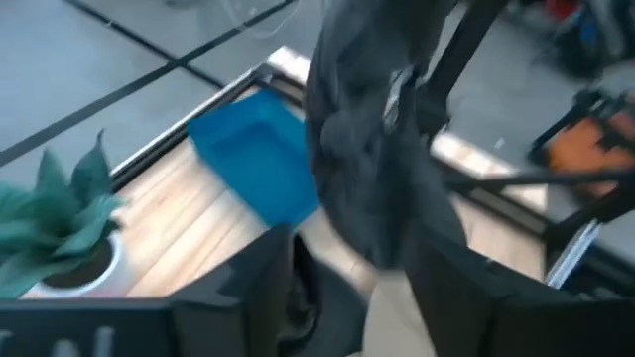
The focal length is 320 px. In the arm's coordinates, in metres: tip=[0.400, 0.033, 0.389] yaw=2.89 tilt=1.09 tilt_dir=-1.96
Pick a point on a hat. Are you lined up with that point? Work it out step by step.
Hat: pixel (372, 149)
Where the gripper would land if lowered straight down: below the image
Offset right in the image ≈ 0.014 m
Offset up in the image ≈ 0.048 m
Image right, in the arm's axes = (cos(yaw), sin(yaw)) = (cos(2.89), sin(2.89)) = (-0.969, 0.249)
Image up, in the arm's axes = (-sin(yaw), cos(yaw)) = (-0.249, -0.969)
Move = offset right × image right + offset up × image up = 0.014 × (-0.969, 0.249) + 0.048 × (-0.249, -0.969) = (-0.026, -0.043) m
Goal = tip + move = (0.400, 0.033) + (-0.026, -0.043) = (0.374, -0.010) m
Length of the move = √((-0.026)² + (-0.043)²) = 0.050 m
Lined up (within 0.02 m)? 0.050 ≥ 0.02, so no
